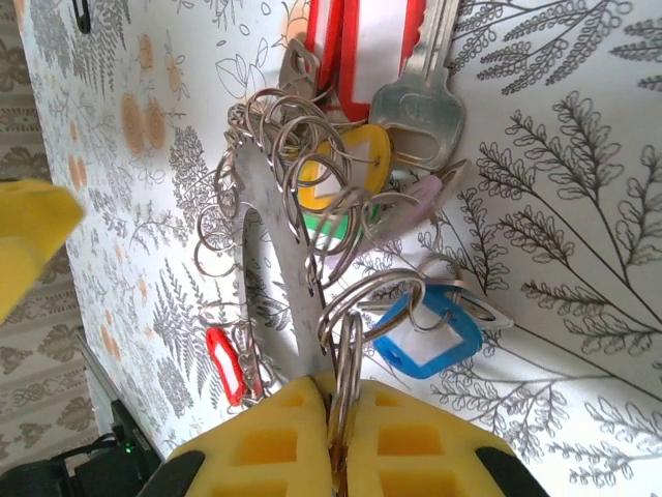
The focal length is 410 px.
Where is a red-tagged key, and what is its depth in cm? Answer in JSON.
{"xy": [223, 354], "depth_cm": 22.3}
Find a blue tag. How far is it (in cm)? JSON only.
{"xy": [417, 352], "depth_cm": 12.1}
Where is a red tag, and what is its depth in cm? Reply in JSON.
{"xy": [325, 20], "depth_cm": 12.1}
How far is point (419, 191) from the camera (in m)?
0.105
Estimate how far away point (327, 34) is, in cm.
12.0
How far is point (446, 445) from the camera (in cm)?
6.3
